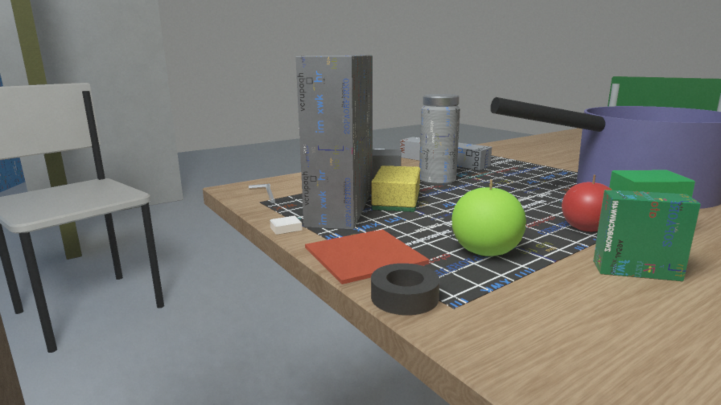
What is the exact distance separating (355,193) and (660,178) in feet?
1.124

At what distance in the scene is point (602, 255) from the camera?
0.443 metres

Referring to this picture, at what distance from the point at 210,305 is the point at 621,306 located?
1.714 metres

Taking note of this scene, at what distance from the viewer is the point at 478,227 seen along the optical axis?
1.492ft

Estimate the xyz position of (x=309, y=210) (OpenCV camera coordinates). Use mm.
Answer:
(-61, 9, 563)

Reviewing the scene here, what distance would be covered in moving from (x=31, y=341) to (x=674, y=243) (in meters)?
1.930

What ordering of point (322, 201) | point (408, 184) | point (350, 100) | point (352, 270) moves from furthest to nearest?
point (408, 184)
point (322, 201)
point (350, 100)
point (352, 270)

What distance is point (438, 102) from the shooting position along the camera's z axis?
704 millimetres

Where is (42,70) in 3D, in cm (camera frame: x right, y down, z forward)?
(-139.3, -58.0, 205.3)

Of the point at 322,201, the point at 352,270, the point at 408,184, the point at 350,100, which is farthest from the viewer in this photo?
the point at 408,184

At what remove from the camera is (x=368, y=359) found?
152.8 centimetres

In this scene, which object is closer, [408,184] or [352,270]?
[352,270]

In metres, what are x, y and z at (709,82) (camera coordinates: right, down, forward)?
(1.335, -0.460, 1.795)

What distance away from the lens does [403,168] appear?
0.686m

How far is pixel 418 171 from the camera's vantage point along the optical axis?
26.29 inches

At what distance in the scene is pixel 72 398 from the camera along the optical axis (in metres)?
1.366

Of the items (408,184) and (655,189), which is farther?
(408,184)

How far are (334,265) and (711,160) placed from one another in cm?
51.4

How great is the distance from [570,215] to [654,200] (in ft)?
0.414

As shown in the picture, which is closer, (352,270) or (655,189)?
(352,270)

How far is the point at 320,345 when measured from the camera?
5.268 ft

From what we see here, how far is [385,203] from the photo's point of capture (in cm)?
62.6

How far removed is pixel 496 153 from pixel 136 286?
1694 mm
